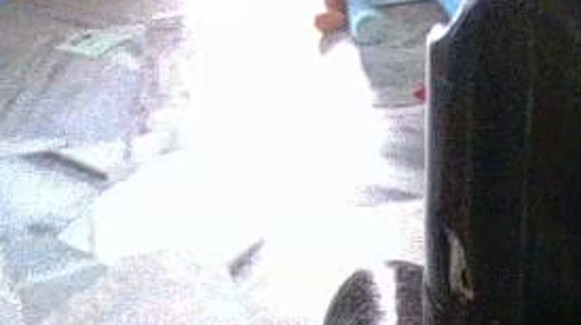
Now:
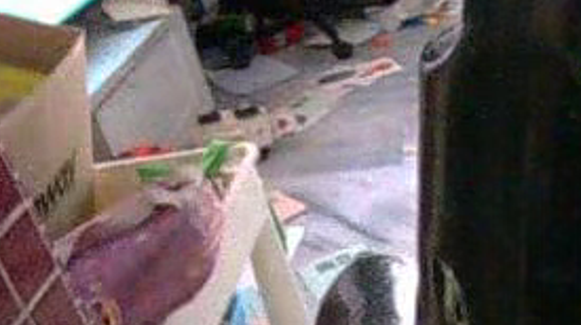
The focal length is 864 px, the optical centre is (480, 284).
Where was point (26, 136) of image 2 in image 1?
out of view
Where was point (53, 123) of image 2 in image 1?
out of view
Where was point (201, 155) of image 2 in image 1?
out of view
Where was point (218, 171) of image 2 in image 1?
out of view
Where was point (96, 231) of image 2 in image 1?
out of view
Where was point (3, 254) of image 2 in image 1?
out of view
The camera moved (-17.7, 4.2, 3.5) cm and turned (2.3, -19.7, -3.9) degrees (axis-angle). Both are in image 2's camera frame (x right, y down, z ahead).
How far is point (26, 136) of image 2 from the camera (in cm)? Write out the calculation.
Same point in image 1: out of view, so can't triangulate
Depth ≈ 86.3 cm
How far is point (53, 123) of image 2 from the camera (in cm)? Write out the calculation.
Same point in image 1: out of view, so can't triangulate
Depth ≈ 93.0 cm
